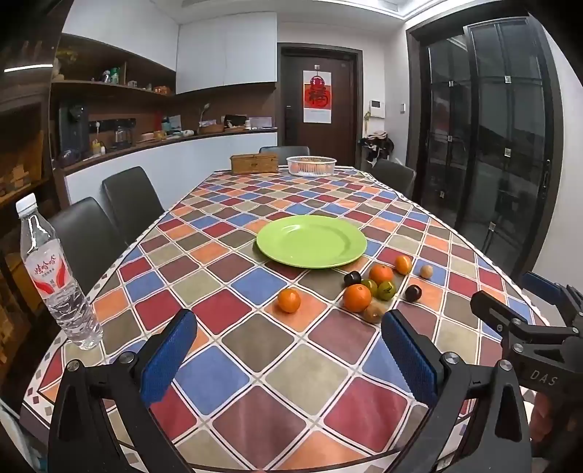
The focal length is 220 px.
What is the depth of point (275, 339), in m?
0.26
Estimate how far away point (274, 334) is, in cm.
26.5
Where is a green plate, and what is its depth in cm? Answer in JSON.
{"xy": [314, 242], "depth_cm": 46.2}
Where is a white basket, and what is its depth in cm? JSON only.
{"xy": [306, 166], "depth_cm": 106.3}
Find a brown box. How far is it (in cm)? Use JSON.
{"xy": [241, 163], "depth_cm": 111.7}
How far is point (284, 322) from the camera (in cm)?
28.2
